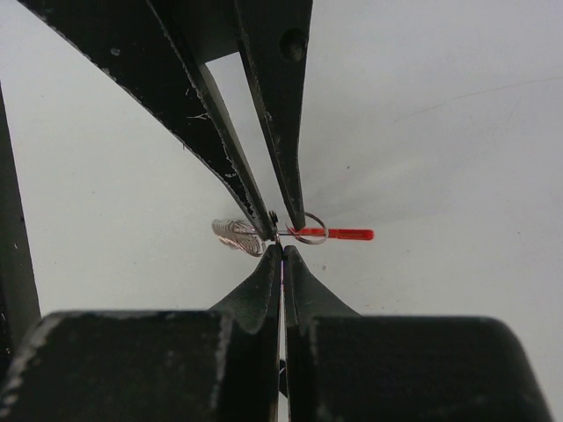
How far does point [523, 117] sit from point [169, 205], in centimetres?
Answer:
38.3 centimetres or so.
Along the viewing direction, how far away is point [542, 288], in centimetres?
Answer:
That's 36.8 centimetres.
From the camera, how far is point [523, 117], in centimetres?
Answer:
It's about 37.2 centimetres away.
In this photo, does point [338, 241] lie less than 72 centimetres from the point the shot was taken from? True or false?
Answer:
True
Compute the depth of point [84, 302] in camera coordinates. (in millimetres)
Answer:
The depth is 291 millimetres.
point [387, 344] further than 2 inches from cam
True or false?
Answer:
False
